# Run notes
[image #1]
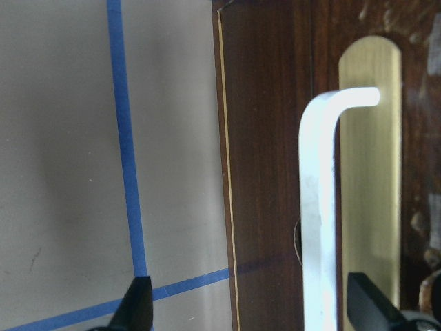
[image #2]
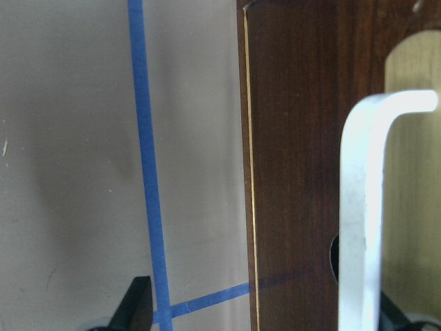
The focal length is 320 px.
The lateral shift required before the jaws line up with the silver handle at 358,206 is 4.0cm right.
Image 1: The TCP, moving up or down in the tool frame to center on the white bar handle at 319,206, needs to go 4.5cm up.
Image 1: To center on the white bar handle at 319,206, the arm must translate right.
